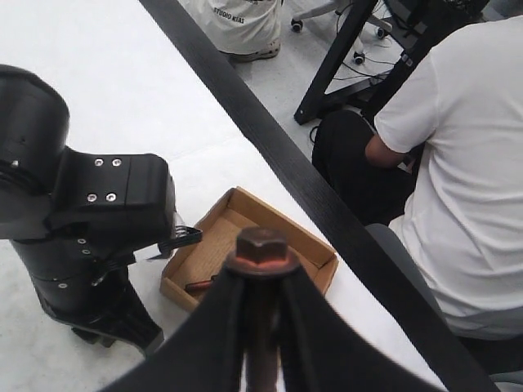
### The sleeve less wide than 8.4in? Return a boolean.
True

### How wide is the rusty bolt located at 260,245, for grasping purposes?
~0.5in.

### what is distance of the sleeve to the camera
~27.3in.

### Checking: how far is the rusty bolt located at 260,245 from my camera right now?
~4.1in.

